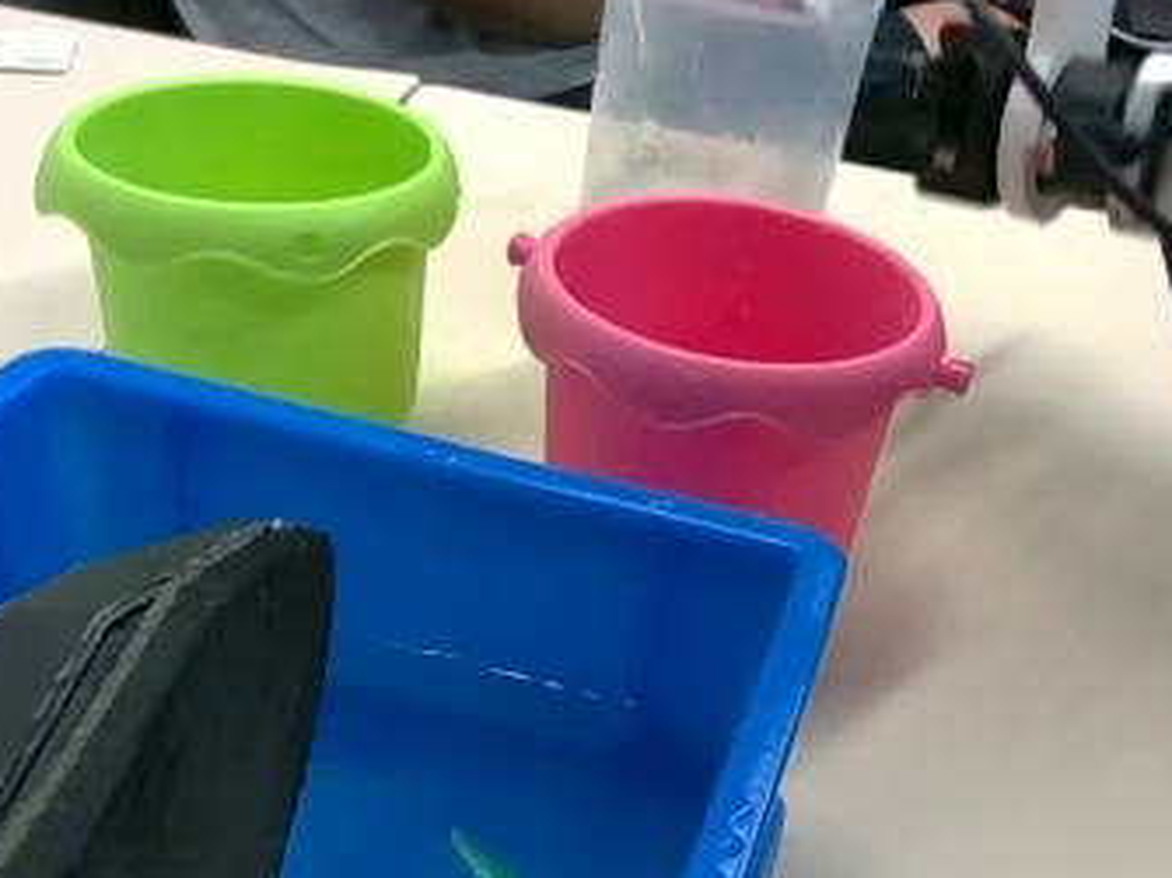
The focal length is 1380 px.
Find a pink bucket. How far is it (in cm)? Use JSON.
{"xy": [764, 383], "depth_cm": 33.1}
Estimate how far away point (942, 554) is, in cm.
45.8
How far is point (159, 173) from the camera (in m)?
0.430
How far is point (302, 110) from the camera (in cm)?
45.6
